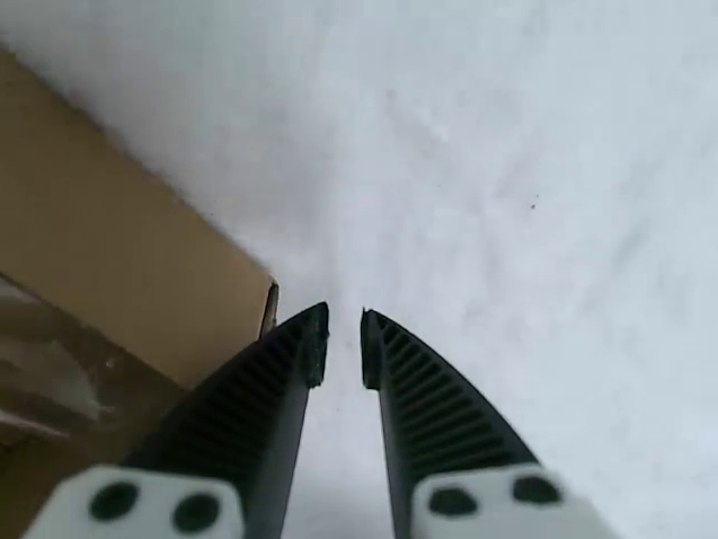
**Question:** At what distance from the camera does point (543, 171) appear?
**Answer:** 129 millimetres

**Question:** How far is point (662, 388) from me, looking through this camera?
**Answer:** 179 millimetres

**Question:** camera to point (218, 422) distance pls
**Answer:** 95 millimetres

